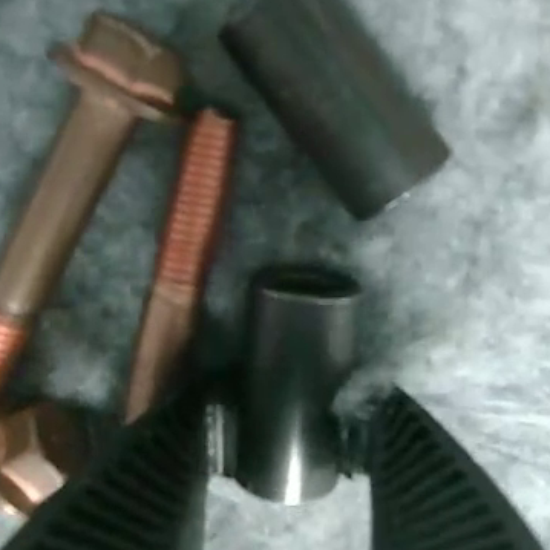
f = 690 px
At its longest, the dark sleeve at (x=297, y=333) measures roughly 3.8cm.
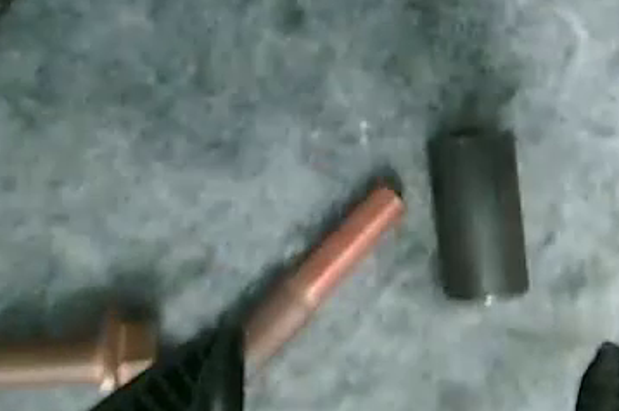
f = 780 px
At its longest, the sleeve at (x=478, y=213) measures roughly 3.6cm.
